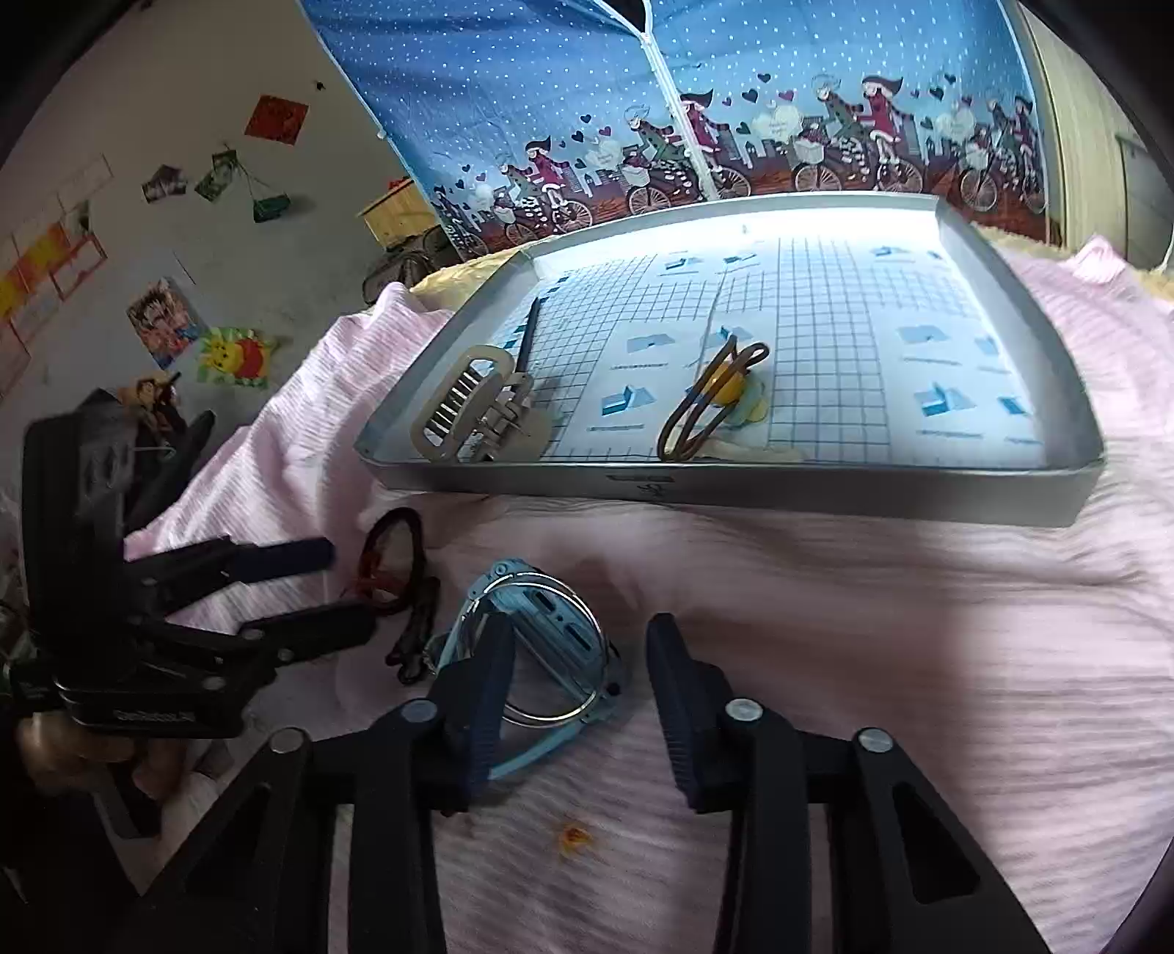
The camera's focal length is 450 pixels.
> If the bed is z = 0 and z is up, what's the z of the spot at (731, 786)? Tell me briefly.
Relative to the bed, the height of the spot at (731, 786) is 40 millimeters.
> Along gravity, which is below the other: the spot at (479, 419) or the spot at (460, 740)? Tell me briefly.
The one that's lower is the spot at (479, 419).
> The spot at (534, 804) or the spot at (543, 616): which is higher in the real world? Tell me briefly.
Of the spot at (534, 804) and the spot at (543, 616), the spot at (543, 616) is higher.
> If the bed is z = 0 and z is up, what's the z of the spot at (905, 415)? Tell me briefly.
Measured up from the bed, the spot at (905, 415) is at 0 millimeters.
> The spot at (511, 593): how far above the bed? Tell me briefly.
Relative to the bed, the height of the spot at (511, 593) is 27 millimeters.
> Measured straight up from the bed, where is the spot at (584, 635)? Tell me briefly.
The spot at (584, 635) is 15 millimeters above the bed.
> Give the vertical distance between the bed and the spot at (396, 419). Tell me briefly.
The spot at (396, 419) is 16 millimeters above the bed.
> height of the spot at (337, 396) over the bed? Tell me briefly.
The spot at (337, 396) is 29 millimeters above the bed.
